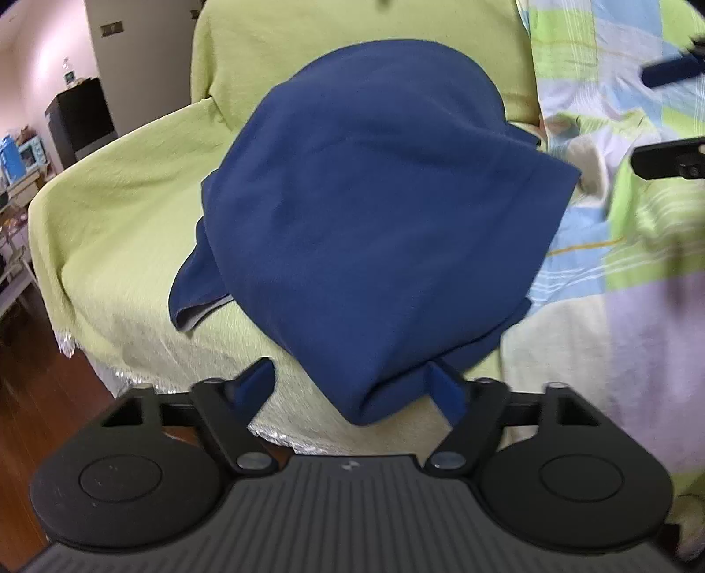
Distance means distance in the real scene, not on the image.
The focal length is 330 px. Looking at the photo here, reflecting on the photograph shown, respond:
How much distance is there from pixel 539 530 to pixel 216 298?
0.263 metres

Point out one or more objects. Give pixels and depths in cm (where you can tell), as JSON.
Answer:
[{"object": "patchwork cloth", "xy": [617, 265]}, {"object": "pale green cover", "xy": [132, 212], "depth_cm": 52.1}]

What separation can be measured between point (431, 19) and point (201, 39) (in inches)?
25.68

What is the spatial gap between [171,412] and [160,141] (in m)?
0.782

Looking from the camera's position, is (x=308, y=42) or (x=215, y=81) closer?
(x=308, y=42)

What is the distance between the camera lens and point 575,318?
0.136 metres

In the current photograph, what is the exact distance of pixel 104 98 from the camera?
159.3 cm

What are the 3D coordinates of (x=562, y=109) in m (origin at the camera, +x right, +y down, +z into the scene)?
(0.342, -0.290, 0.395)

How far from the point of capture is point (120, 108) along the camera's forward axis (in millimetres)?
1713

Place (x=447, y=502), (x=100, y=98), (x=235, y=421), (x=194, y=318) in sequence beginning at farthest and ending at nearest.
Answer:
1. (x=100, y=98)
2. (x=194, y=318)
3. (x=235, y=421)
4. (x=447, y=502)

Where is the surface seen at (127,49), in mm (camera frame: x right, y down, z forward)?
(-1688, -1785, 1506)

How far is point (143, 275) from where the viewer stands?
32.3cm

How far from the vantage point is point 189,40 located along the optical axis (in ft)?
6.140

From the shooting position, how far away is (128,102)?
1.741 m

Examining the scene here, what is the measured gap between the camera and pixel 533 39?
0.378 m

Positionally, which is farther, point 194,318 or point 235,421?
point 194,318

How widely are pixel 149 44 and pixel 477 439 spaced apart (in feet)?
9.648

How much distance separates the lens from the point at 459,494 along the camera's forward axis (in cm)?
4.9
